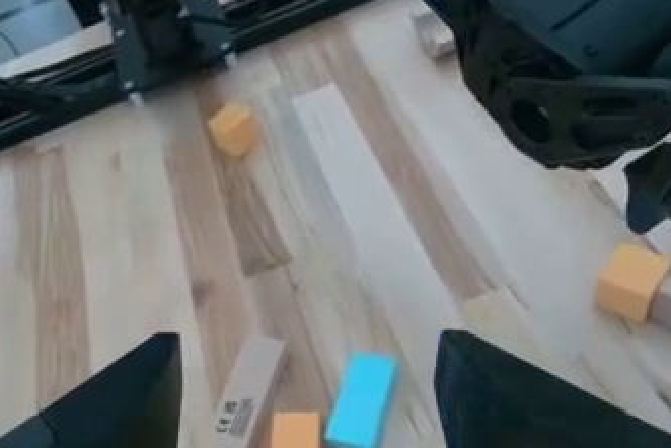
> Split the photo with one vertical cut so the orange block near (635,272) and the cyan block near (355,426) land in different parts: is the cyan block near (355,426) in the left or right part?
left
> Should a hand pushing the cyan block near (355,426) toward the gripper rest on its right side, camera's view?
yes
